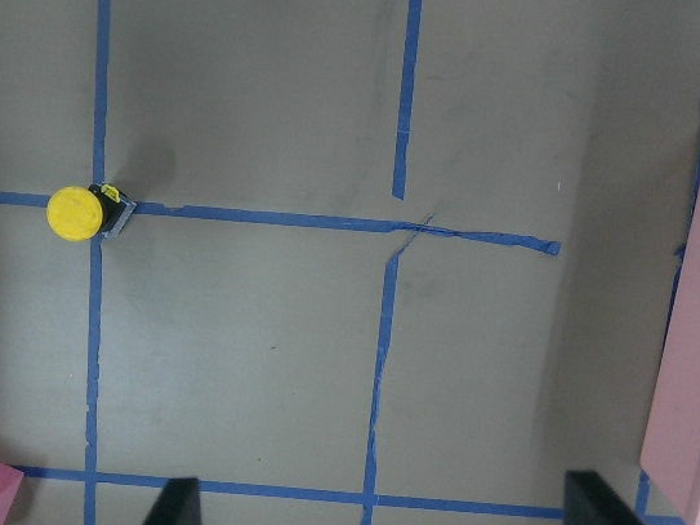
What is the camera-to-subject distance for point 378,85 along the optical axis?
47.3 cm

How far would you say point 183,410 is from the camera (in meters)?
0.505

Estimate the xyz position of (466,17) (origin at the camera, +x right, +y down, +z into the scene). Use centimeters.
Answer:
(8.9, -18.9, 46.7)

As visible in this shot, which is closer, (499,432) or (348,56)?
(348,56)

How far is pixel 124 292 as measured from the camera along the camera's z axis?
1.613 ft

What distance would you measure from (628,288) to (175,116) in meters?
0.392

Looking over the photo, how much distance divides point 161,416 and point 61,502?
123 millimetres

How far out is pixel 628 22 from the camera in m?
0.469

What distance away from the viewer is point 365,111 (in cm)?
47.5

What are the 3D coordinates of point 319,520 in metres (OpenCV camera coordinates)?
(-0.027, 0.226, 0.520)

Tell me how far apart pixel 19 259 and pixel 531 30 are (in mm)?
450

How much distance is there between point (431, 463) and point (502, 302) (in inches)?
5.98

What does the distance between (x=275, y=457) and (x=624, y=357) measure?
307 millimetres

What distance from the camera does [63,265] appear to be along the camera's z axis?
0.488 m

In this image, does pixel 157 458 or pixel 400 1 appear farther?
pixel 157 458

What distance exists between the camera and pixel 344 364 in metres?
0.502

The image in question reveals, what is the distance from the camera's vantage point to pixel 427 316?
0.498 meters

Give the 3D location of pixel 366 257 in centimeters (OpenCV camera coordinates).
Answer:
(1.4, -0.4, 49.1)

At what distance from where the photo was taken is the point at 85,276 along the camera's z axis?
0.490 metres

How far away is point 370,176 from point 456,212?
7.6 centimetres

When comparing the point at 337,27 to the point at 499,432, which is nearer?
the point at 337,27
